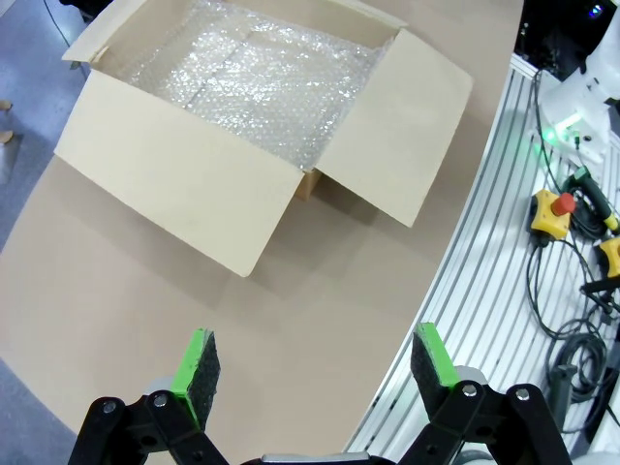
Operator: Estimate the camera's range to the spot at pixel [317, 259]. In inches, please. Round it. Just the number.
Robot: 17
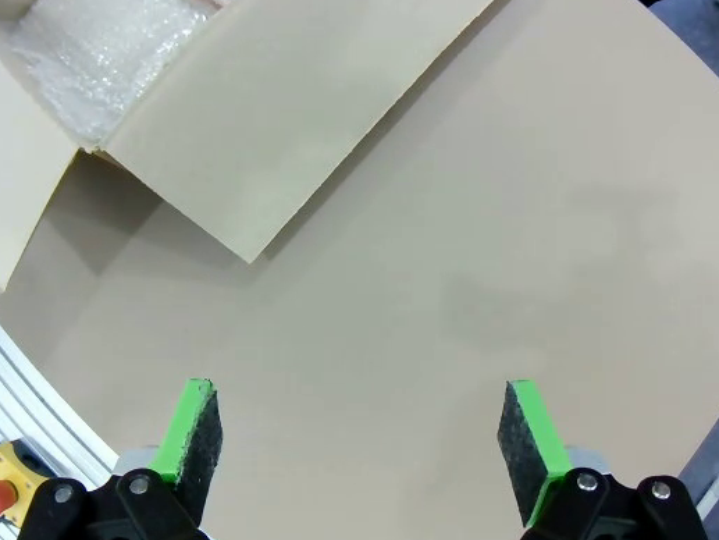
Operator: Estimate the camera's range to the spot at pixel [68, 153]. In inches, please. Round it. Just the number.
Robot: 10
